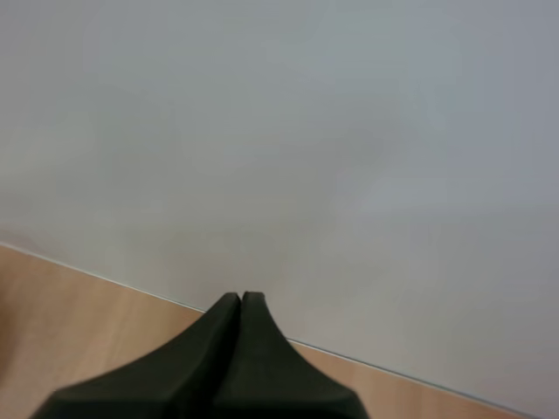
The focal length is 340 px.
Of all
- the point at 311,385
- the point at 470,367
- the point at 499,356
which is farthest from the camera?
the point at 470,367

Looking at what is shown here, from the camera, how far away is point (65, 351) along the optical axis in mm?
319

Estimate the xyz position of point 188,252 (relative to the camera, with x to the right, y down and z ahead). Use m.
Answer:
(-0.073, 0.031, 0.265)

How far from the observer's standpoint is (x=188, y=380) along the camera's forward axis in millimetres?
55

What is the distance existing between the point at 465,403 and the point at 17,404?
445 mm

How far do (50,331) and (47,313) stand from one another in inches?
0.71

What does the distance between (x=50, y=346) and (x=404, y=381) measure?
1.204 feet

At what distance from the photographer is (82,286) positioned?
35.2 centimetres

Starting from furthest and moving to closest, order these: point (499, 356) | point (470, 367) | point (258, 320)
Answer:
point (470, 367) > point (499, 356) > point (258, 320)

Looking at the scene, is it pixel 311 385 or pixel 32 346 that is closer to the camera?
pixel 311 385

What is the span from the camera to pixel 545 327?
233 millimetres

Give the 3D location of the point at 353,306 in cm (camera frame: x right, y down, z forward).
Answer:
(5.7, 7.4, 26.7)

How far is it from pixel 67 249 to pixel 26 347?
0.098 meters

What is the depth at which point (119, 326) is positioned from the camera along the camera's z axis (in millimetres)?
340

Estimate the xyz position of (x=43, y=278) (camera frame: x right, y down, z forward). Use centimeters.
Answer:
(-24.7, 6.8, 34.7)

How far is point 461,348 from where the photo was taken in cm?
28.2

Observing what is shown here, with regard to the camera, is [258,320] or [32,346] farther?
[32,346]

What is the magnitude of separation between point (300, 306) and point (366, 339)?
7.5 centimetres

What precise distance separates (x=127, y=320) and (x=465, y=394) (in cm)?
38.2

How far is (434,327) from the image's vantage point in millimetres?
265

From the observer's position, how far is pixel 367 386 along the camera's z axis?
0.363 meters

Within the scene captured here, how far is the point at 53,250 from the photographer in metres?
0.331

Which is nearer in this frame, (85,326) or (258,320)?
(258,320)
